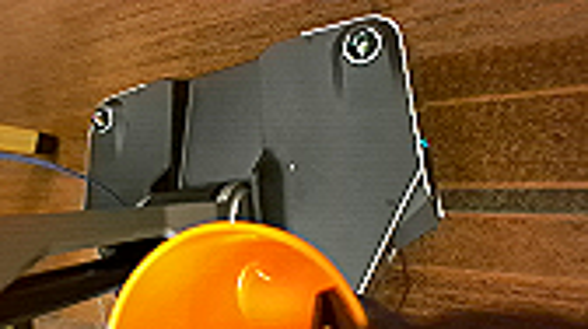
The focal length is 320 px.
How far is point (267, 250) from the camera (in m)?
0.15
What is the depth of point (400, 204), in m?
0.40
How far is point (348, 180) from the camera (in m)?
0.44
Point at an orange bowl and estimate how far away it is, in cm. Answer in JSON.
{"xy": [232, 274], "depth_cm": 16.0}
